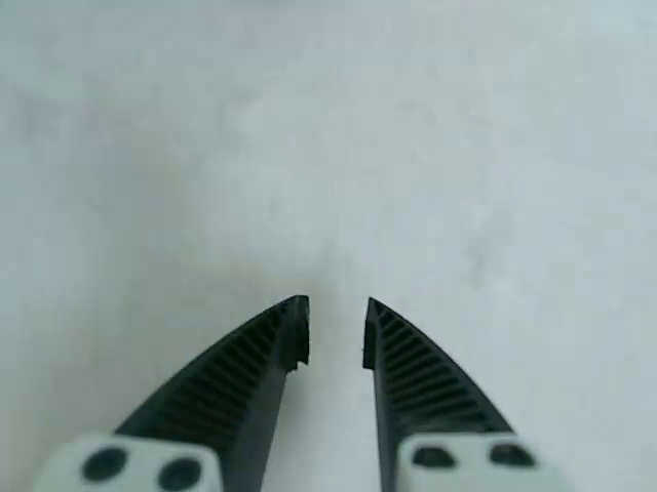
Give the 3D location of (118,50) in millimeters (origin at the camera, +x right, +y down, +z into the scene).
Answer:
(-96, -85, 202)

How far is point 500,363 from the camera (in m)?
0.155

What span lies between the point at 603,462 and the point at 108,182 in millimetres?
199

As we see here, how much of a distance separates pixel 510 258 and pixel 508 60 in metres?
0.086

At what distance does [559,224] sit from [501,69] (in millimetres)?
70

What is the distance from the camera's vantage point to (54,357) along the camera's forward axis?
0.160 m

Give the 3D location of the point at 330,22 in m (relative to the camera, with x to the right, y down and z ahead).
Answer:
(-0.004, -0.098, 0.203)

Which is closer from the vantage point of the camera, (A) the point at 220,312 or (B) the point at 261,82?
(A) the point at 220,312

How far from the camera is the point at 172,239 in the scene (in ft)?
0.566

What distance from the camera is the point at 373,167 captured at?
17.9 cm

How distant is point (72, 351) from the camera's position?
0.161 meters

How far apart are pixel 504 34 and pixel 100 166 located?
0.175 m

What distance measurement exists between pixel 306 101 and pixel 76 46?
4.19 inches

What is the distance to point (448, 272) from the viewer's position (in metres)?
0.165

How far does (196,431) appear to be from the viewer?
0.277ft

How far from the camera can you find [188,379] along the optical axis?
0.097m

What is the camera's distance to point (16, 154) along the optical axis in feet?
0.612

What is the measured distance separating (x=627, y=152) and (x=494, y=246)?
6.6cm

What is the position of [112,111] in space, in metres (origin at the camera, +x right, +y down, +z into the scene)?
(-0.093, -0.056, 0.192)

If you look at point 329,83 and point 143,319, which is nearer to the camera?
point 143,319
